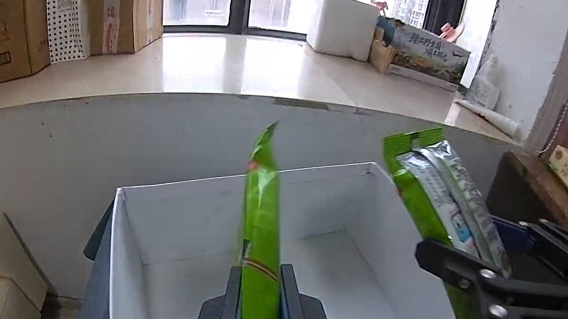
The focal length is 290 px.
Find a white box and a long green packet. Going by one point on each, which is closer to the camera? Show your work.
White box: pixel (348, 238), depth ≈ 38.8 cm
Long green packet: pixel (259, 246), depth ≈ 10.5 cm
Compare the depths: 10.5 < 38.8
Closer to the camera: long green packet
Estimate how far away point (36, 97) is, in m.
0.371
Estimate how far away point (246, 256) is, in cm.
10.2
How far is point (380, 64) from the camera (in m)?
0.670
